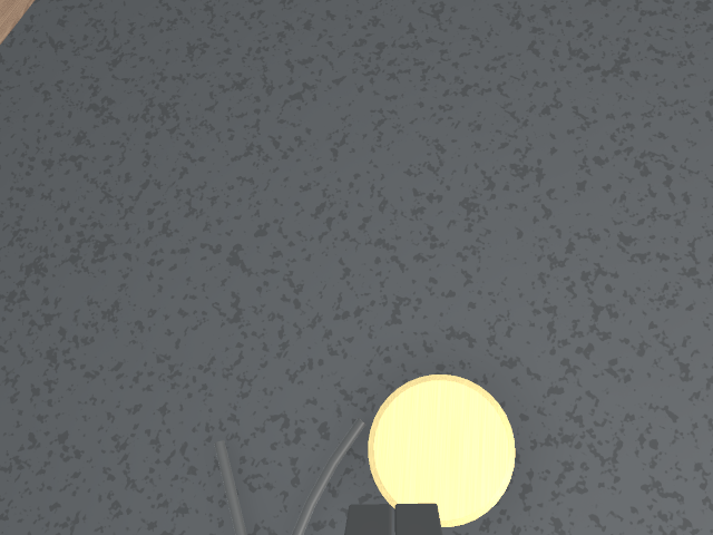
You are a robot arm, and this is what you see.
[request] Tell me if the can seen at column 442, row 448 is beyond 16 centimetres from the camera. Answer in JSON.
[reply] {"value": true}
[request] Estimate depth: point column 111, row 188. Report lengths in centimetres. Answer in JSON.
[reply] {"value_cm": 47.9}
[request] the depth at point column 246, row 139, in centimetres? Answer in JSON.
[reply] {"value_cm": 47.4}
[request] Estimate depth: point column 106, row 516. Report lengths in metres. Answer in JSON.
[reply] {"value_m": 0.410}
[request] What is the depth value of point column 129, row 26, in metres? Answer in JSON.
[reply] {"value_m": 0.521}
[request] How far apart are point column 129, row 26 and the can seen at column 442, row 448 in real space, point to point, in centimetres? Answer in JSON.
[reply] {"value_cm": 41.5}
